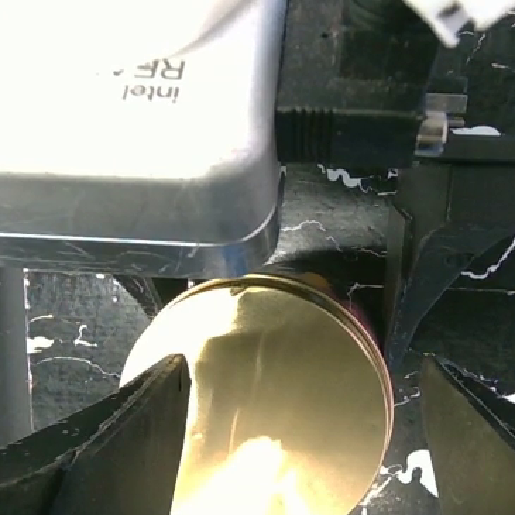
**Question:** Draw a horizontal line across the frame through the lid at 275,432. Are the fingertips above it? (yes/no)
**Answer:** yes

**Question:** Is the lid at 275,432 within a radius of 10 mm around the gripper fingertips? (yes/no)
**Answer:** no

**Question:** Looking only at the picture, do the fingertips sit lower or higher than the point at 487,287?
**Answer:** lower

